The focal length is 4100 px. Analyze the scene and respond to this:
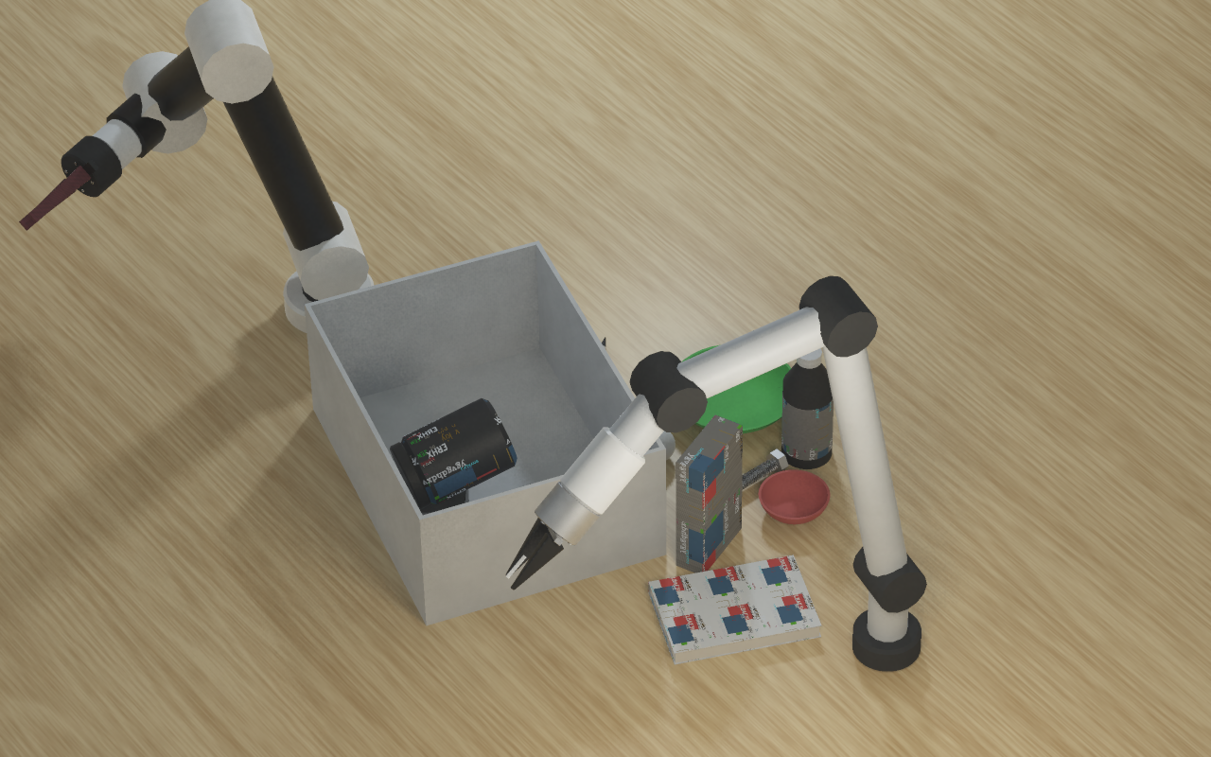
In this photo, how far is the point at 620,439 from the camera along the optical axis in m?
4.29

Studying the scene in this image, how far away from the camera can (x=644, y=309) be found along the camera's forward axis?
5.13 metres

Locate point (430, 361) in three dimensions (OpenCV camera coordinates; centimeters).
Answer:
(-21.4, -2.0, 501.6)

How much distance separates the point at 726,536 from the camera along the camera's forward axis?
4796 millimetres

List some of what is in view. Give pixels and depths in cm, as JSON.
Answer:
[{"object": "bowl", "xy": [794, 496], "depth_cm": 486.7}, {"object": "bolt", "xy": [765, 468], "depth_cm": 488.3}]

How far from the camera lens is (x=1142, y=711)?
4.61 metres

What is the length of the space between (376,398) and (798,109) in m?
0.78

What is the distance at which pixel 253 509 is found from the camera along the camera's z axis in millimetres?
4870

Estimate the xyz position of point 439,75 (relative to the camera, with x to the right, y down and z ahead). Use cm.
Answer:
(-22.2, -40.6, 548.5)

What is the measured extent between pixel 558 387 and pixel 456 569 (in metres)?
0.41

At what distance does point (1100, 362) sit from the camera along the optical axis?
5.04 meters

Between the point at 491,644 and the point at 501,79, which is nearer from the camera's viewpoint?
the point at 491,644

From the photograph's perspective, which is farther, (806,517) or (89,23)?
(89,23)

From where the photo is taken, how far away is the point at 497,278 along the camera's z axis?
4.97 m

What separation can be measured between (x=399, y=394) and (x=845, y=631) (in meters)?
0.67

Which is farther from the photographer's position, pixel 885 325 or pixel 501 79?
pixel 501 79

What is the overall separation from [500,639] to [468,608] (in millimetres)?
57

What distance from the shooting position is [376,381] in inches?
196.92
